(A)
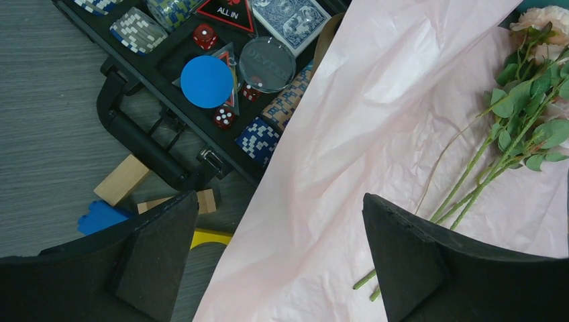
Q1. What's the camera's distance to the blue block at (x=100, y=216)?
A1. 27.5cm

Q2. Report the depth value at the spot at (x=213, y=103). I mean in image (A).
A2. 28.1cm

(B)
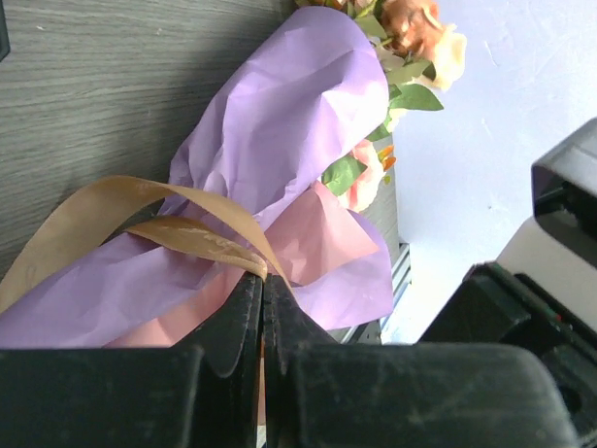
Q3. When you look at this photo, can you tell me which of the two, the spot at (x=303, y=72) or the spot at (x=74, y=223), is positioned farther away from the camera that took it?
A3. the spot at (x=303, y=72)

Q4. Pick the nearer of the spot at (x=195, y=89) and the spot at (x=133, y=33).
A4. the spot at (x=133, y=33)

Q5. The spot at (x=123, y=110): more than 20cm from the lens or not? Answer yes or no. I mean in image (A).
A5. yes

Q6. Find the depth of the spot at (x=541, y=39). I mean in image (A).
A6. 41.4cm

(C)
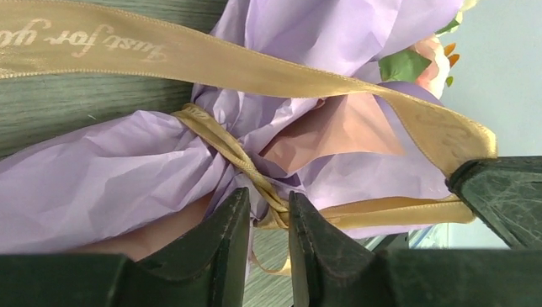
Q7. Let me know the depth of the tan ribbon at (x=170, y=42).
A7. 12.3cm

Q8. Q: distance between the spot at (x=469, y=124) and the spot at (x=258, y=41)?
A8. 9.0cm

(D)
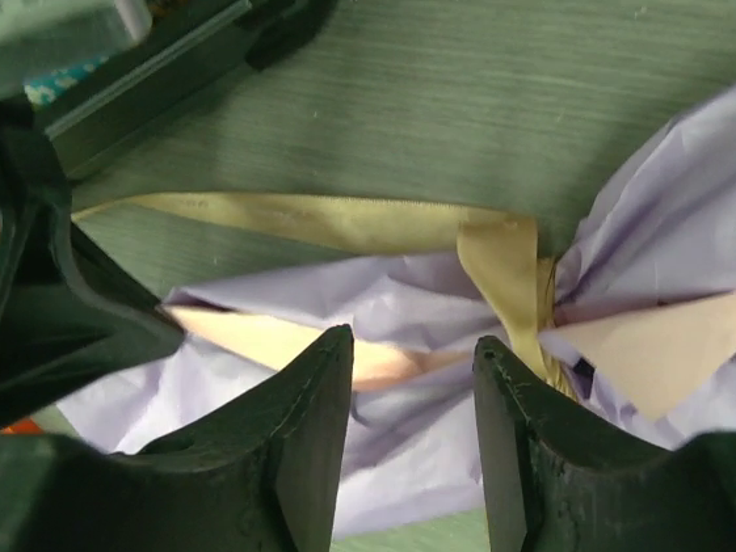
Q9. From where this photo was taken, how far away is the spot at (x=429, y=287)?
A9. 19.4cm

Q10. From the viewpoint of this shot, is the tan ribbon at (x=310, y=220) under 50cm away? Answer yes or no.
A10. yes

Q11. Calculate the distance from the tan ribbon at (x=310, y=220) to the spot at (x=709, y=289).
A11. 17.1cm

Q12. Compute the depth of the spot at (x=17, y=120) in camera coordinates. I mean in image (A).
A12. 29.0cm

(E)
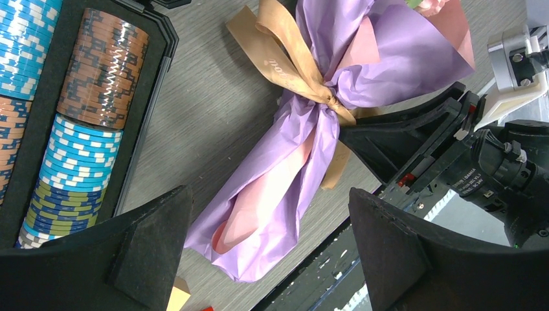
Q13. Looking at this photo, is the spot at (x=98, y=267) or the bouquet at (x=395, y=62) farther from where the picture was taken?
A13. the bouquet at (x=395, y=62)

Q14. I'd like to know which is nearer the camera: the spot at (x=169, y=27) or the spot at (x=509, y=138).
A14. the spot at (x=169, y=27)

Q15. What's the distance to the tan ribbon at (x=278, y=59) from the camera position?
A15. 24.1cm

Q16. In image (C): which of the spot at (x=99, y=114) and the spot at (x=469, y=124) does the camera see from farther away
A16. the spot at (x=99, y=114)

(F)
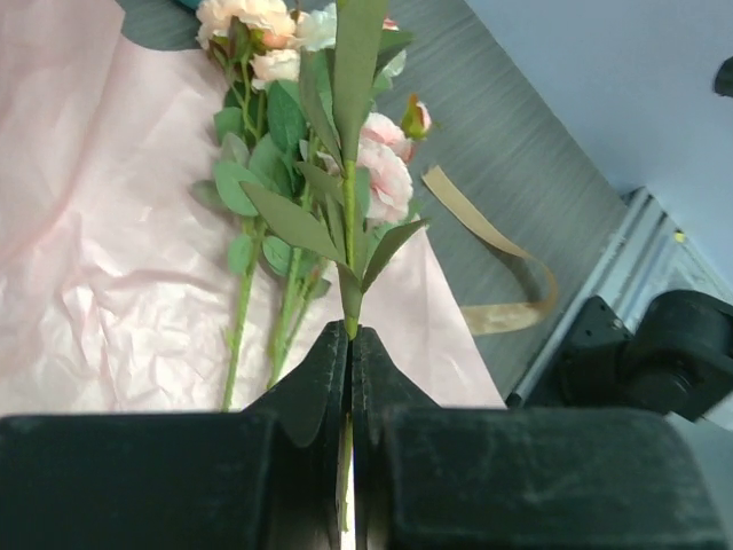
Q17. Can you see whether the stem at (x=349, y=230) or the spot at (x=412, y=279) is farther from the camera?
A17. the spot at (x=412, y=279)

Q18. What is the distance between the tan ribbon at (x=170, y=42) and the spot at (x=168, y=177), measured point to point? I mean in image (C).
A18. 4.7cm

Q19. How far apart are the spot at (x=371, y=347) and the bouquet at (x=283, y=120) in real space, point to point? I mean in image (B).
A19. 19.5cm

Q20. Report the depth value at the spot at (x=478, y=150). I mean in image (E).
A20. 23.2cm

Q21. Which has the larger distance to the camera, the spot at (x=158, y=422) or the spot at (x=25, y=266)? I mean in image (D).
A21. the spot at (x=158, y=422)

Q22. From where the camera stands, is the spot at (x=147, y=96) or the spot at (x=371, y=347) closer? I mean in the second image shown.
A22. the spot at (x=371, y=347)

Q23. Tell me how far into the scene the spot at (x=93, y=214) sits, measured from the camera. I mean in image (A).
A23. 27.5cm

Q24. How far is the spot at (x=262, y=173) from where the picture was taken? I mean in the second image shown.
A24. 20.5cm

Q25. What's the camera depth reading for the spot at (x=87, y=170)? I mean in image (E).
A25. 17.8cm

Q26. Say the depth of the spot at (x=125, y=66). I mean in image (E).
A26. 18.0cm

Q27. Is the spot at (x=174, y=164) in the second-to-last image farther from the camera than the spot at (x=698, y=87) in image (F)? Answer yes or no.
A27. no

